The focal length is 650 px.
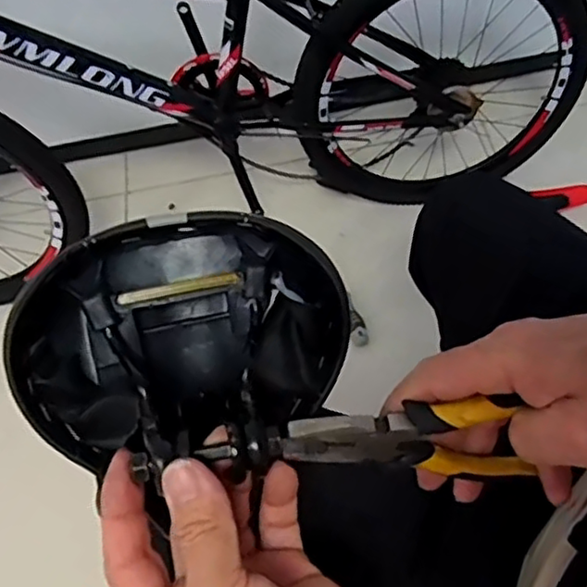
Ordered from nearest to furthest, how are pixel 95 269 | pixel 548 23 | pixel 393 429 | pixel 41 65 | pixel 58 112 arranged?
pixel 393 429 < pixel 95 269 < pixel 41 65 < pixel 548 23 < pixel 58 112

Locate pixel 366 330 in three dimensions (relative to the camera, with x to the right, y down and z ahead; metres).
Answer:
(0.132, 0.065, 1.164)

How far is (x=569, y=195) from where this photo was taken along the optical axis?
3.995ft

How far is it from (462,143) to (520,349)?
1.046 m

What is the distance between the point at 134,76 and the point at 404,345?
0.634m

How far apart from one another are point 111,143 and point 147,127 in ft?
0.300

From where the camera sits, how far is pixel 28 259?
122.2cm

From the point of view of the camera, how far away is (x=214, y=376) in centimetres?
36.0

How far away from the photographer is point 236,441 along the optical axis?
11.86 inches

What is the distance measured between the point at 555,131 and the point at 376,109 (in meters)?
0.410

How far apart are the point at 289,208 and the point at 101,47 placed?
1.777 ft

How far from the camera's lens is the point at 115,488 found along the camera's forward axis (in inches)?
11.79

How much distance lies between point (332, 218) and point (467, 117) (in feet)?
1.154

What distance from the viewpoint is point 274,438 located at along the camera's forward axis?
311mm

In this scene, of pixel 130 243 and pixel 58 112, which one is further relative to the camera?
pixel 58 112

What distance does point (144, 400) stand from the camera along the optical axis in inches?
12.16

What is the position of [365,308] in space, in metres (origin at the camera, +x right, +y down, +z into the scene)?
(0.133, 0.028, 1.188)

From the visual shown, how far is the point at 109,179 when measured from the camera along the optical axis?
144.4 centimetres

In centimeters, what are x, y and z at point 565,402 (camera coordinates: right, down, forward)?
(11.7, 4.7, 27.2)

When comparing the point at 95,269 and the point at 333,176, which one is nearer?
the point at 95,269

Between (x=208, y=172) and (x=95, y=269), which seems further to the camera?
(x=208, y=172)

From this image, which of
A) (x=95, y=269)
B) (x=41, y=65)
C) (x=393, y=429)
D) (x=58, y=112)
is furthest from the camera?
(x=58, y=112)

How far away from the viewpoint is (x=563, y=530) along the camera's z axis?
36.2cm
